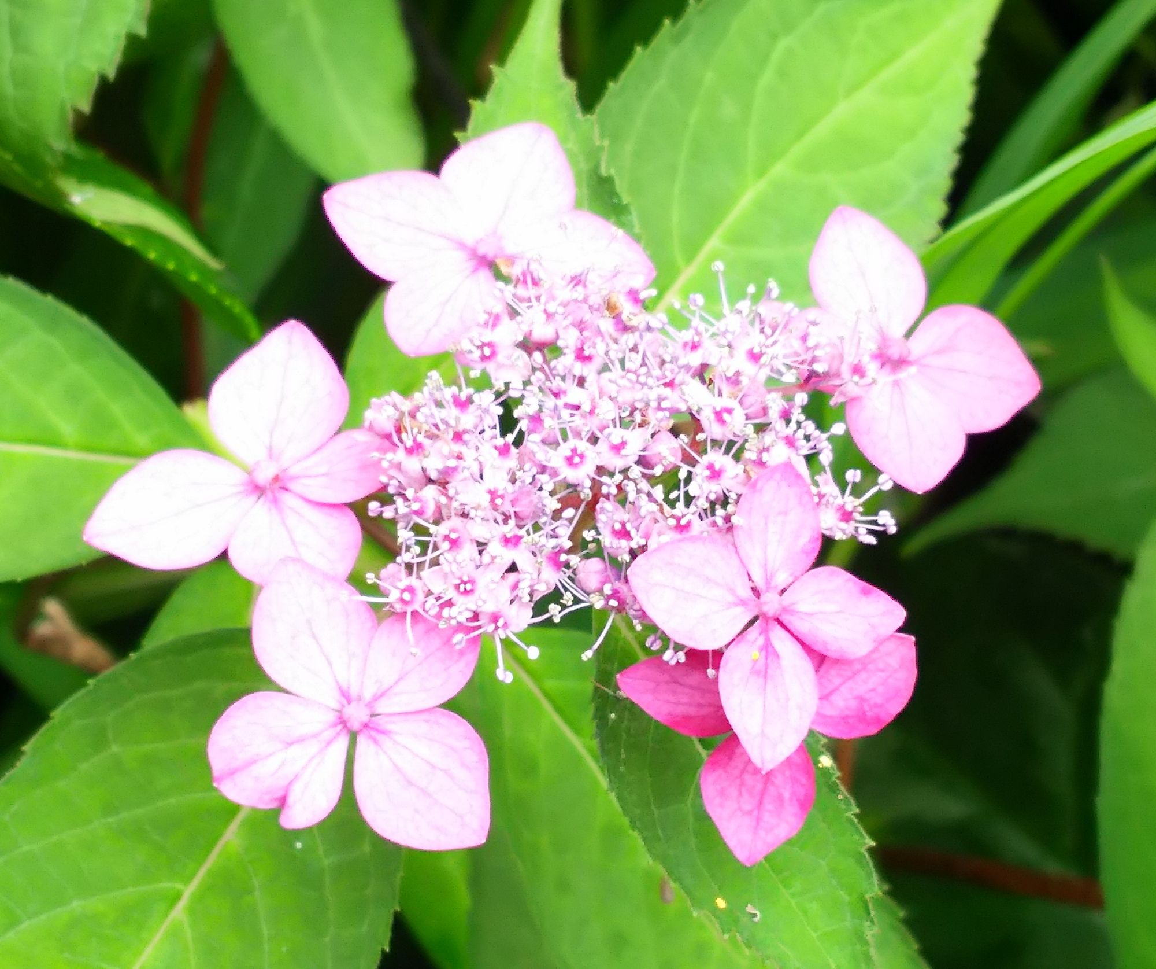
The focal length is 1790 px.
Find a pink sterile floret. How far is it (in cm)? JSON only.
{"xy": [475, 234], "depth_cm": 15.3}
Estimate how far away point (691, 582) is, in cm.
13.2
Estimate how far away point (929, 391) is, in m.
0.152
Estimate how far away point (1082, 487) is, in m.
0.218
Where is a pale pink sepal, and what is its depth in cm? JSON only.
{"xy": [171, 510], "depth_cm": 14.2}
